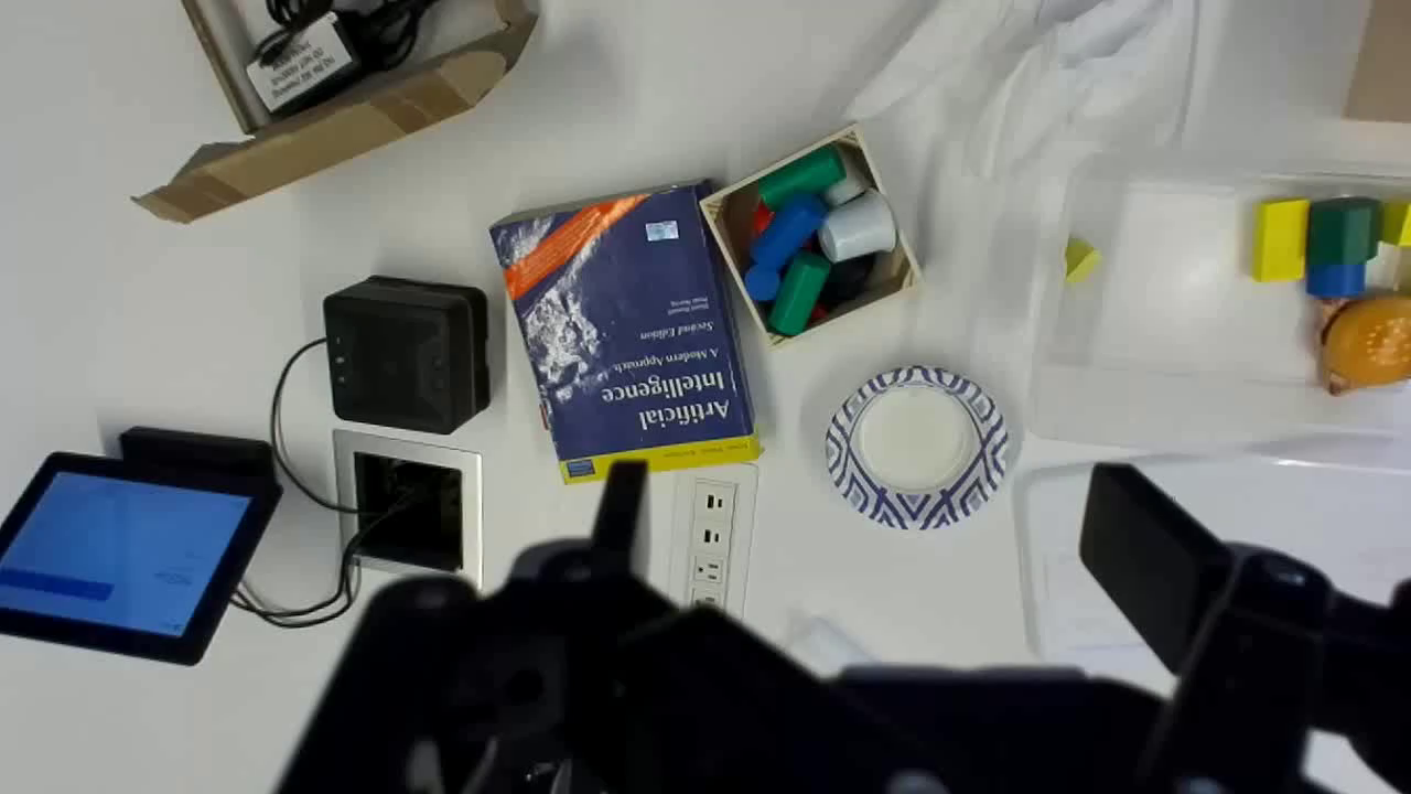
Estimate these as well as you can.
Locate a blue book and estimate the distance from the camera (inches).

(x=633, y=330), 26.8 inches

